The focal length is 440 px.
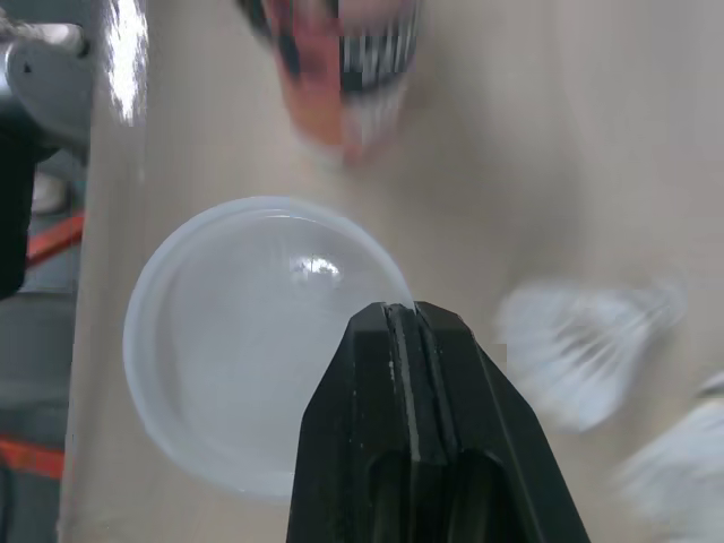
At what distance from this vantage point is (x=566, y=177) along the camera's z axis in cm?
22.5

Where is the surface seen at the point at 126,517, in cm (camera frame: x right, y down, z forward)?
(-9.2, 9.6, 17.5)

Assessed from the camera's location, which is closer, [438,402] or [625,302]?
[438,402]

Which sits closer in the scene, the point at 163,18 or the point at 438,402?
the point at 438,402

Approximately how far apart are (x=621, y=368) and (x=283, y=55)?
0.197m

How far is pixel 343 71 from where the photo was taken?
16.3cm

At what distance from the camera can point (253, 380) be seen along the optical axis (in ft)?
0.360

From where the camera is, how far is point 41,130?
376 millimetres

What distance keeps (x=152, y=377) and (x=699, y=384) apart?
0.751ft

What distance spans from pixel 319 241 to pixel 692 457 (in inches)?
7.38

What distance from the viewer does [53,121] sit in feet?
1.225

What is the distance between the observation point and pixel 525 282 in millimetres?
208

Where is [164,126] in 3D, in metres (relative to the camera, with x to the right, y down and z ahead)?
(-0.097, -0.073, 0.218)

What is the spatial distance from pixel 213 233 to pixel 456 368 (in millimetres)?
71

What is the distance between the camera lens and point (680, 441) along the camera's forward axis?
190mm

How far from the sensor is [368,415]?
0.197 feet

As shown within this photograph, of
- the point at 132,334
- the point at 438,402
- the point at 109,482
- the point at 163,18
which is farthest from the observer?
the point at 163,18

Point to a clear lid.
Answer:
(236, 341)
